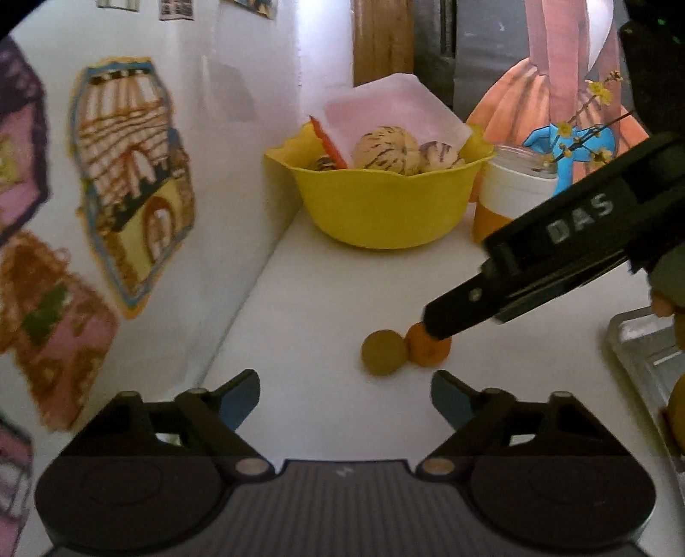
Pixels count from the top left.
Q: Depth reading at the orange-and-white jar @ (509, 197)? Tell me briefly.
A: Looks like 0.261 m.
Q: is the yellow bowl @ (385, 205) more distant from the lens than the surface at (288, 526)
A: Yes.
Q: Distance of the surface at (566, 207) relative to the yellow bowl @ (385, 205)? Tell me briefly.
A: My estimate is 0.177 m.
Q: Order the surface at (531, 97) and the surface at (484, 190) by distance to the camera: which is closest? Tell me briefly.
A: The surface at (484, 190) sits closer.
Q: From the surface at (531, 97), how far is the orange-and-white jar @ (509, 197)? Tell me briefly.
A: Estimated: 0.424 m.
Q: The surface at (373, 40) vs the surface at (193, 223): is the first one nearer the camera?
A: No.
